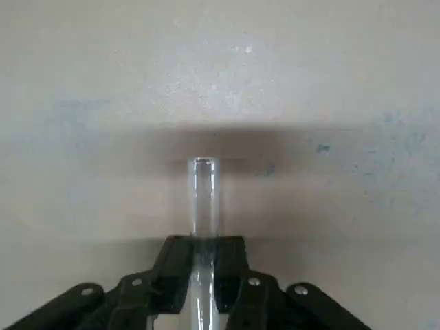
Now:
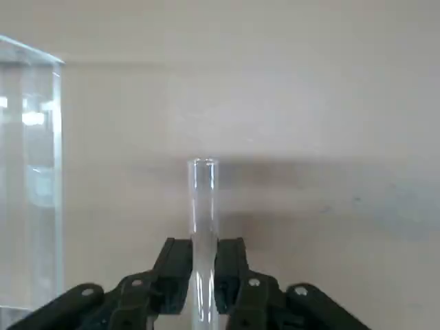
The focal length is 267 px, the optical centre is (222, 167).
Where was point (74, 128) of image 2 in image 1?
out of view
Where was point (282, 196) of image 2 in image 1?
[183, 152]
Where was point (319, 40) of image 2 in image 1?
out of view
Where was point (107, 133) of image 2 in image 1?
out of view
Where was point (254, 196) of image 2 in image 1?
[135, 155]
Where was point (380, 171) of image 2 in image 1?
[359, 94]
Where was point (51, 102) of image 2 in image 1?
out of view
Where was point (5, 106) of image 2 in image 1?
out of view
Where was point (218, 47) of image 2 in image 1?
out of view
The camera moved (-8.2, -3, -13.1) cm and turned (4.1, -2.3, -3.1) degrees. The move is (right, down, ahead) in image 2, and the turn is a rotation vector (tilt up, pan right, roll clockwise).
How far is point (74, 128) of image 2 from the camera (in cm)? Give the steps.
Same point in image 1: out of view, so can't triangulate
Depth ≈ 30.9 cm
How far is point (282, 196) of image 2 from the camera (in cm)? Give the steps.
Same point in image 1: (183, 152)
Lens distortion: small
Without the rotation = (183, 152) rotated by (-4.1, 2.3, 3.1) degrees = (194, 169)
Shift in x = 194 - 282 = -88 px
Pixels from centre = 194 - 222 = -28 px
Depth = (focal length * move right - pixels from centre * move ahead) / shift = (267 * (-8.2) - (-28) * (-13.1)) / (-88) = (-2189.4 - 366.8) / (-88) = -2556.2 / (-88) = 29.0 cm
